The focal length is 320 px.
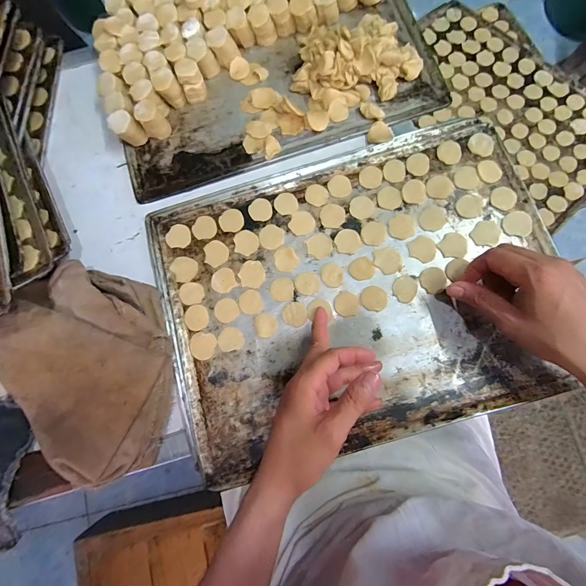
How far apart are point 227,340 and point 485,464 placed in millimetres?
420

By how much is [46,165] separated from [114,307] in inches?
10.02

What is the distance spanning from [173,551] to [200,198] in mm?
982

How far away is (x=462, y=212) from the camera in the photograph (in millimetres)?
390

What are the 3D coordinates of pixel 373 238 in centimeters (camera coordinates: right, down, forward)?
(10.0, -6.7, 39.6)

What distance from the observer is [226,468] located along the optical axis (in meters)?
0.35

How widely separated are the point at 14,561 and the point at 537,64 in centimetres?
193.0

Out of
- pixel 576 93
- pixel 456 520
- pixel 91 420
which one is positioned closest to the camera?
pixel 456 520

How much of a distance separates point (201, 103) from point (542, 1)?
1888 millimetres

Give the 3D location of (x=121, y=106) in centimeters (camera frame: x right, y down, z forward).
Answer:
(-22.6, -24.5, 42.4)

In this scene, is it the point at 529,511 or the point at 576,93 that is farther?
the point at 529,511

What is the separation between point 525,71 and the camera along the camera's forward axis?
1.953 feet

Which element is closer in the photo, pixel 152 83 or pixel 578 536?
pixel 152 83

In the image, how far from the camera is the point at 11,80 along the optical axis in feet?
1.41

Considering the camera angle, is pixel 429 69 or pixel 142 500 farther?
pixel 142 500

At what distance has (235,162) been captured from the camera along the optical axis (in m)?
0.45

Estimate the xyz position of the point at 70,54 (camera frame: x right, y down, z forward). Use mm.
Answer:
(-341, -367, 496)

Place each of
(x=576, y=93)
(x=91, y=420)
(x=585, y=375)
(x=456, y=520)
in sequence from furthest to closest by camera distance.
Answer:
(x=576, y=93) → (x=91, y=420) → (x=456, y=520) → (x=585, y=375)

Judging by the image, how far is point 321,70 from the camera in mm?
423

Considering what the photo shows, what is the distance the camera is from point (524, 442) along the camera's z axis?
1060 mm

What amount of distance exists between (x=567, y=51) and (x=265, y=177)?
1.86 m

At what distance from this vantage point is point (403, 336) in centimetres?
37.1

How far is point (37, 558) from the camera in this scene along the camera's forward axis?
1.07 m
